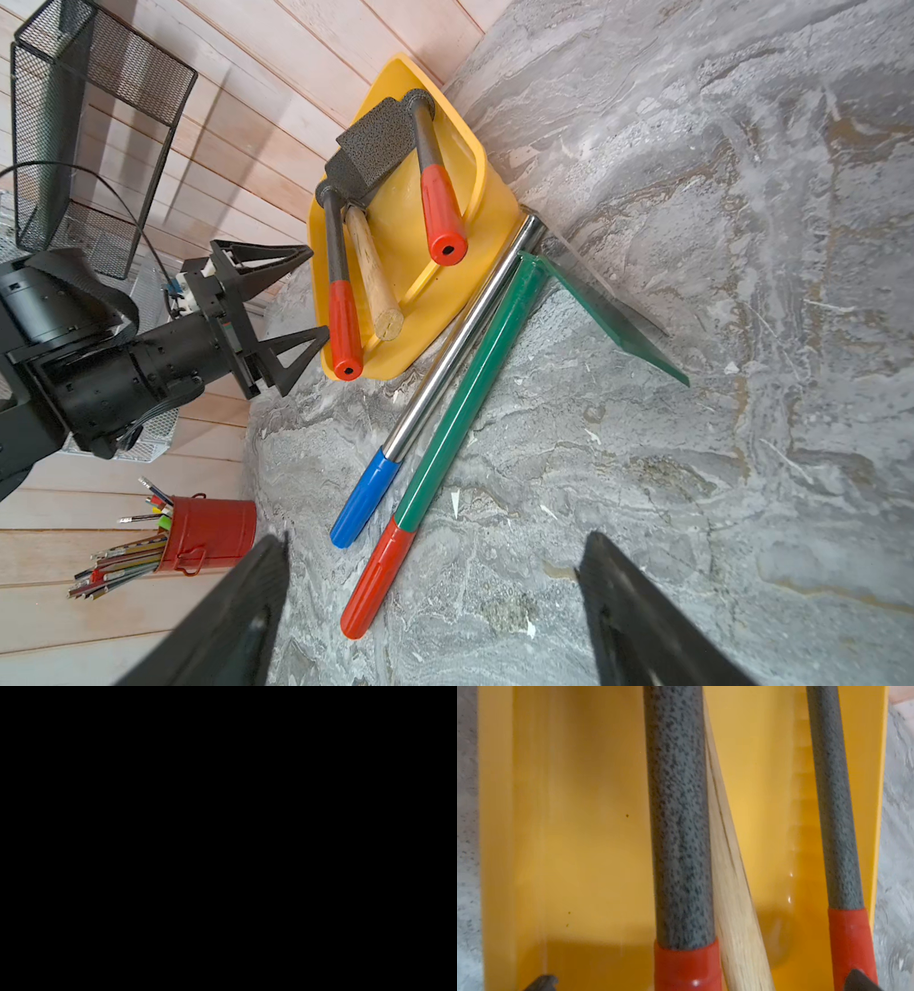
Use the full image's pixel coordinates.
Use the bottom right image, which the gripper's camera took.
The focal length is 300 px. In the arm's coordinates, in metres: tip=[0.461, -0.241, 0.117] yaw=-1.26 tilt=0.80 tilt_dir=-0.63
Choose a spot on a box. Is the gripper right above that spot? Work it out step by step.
Box: at (579, 816)
Going straight down, the gripper lands at: (681, 971)
Offset right in the picture: about -0.006 m
Offset up in the picture: about 0.047 m
Picture right, in the arm's axes = (cos(yaw), sin(yaw)) = (cos(-1.26), sin(-1.26)) = (0.306, -0.952)
Picture up, in the arm's axes = (-sin(yaw), cos(yaw)) = (0.952, 0.306)
Move = offset right * picture right + offset up * picture up = -0.006 * (0.306, -0.952) + 0.047 * (0.952, 0.306) = (0.043, 0.020) m
New position = tip + move = (0.461, -0.241) + (0.043, 0.020) = (0.504, -0.221) m
Length of the move = sqrt(0.043^2 + 0.020^2) = 0.047 m
Lined up (within 0.02 m)? 0.047 >= 0.02, so no
